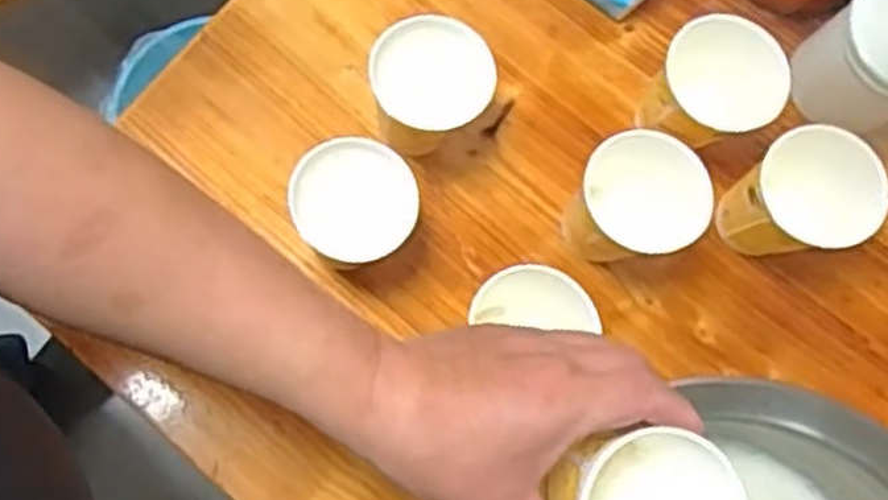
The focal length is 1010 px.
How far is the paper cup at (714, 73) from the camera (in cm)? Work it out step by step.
Edge pixels: (750, 20), (696, 149)
Actual span ≈ 9.4 cm
Apparent span = √((750 − 696)² + (149 − 20)²) = 140 px
Distance from the camera = focal length × actual span ÷ apparent span = 1010 × 9.4 ÷ 140 = 67.8 cm
